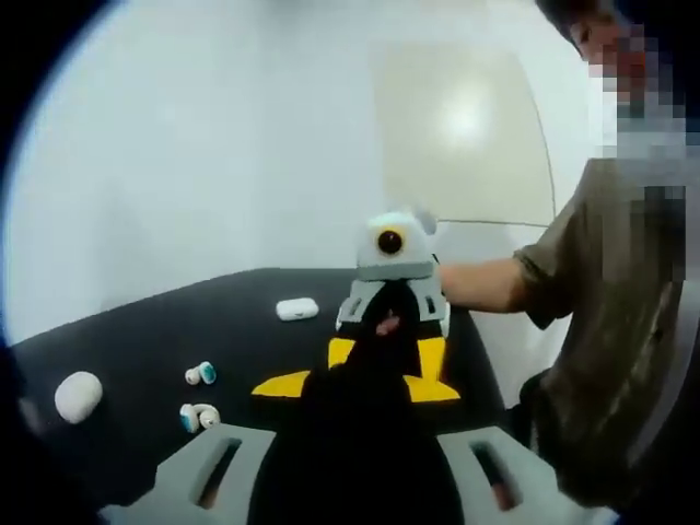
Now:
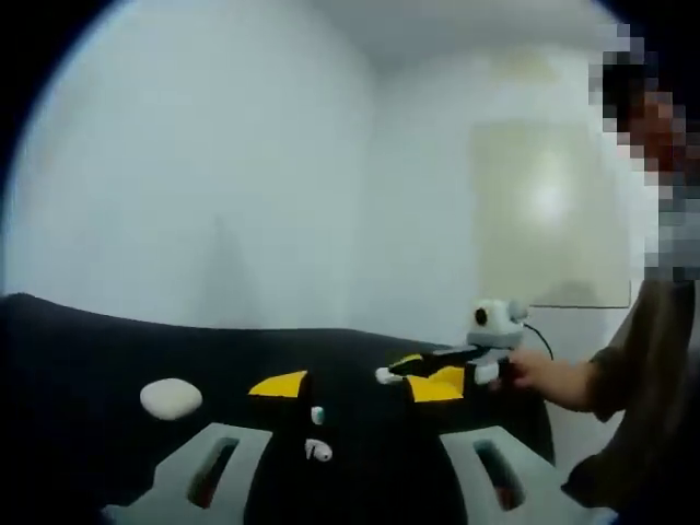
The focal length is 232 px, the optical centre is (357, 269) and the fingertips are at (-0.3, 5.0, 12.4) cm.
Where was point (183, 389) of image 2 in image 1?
[86, 383]
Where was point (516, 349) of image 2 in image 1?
[434, 271]
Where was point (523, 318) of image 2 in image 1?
[432, 234]
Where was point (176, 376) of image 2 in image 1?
[79, 370]
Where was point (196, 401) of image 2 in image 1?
[98, 394]
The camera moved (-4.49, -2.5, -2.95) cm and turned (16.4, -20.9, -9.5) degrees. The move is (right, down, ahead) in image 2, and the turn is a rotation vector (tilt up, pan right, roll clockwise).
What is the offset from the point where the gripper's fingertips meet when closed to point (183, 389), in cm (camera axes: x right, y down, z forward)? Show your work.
In image 1: (86, 383)
Lens distortion: too large to triangulate
Depth by eye ≈ 13.9 cm
Right of the camera ≈ -15.2 cm
Down from the camera ≈ 10.4 cm
Offset = (right, down, depth) - fingertips = (-15.2, 10.4, 13.9) - (-0.3, 5.0, 12.4) = (-14.9, 5.4, 1.5) cm
Between the fingers? no
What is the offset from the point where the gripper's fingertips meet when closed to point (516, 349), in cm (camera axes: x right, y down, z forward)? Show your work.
In image 1: (434, 271)
Lens distortion: too large to triangulate
Depth by eye ≈ 24.3 cm
Right of the camera ≈ 21.4 cm
Down from the camera ≈ 10.7 cm
Offset = (right, down, depth) - fingertips = (21.4, 10.7, 24.3) - (-0.3, 5.0, 12.4) = (21.7, 5.7, 11.9) cm
Between the fingers? no
